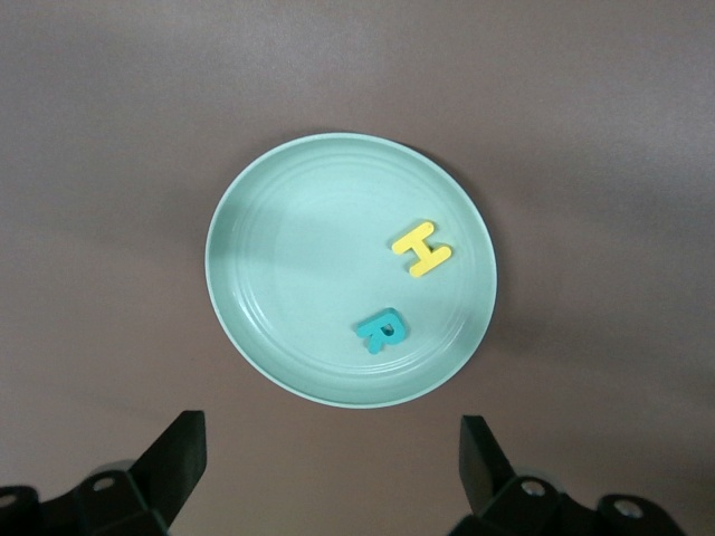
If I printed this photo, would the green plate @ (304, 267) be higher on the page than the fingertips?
Yes.
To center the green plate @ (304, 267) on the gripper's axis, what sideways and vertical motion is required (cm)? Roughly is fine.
Go 3 cm to the left and 5 cm up.
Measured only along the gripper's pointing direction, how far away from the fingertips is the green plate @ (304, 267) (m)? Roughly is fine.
Roughly 0.16 m.
